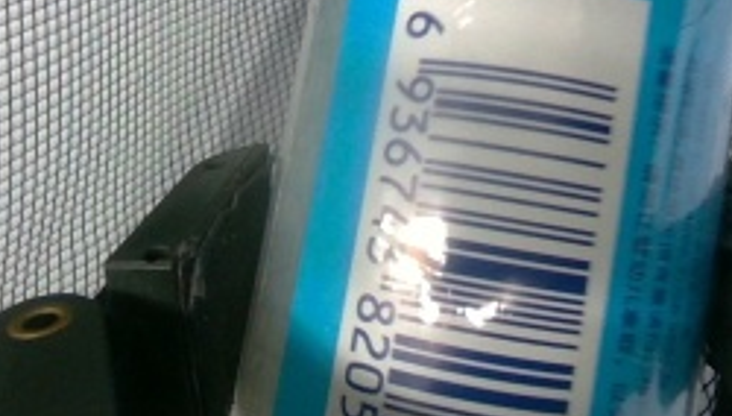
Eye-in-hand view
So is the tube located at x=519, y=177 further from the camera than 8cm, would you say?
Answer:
Nope
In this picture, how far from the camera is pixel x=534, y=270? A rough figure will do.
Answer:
About 5cm
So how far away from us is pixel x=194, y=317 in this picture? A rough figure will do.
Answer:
About 7cm
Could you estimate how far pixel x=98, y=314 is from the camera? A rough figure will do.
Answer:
About 7cm
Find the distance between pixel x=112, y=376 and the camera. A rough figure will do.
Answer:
About 6cm
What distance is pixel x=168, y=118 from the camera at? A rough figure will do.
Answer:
About 23cm
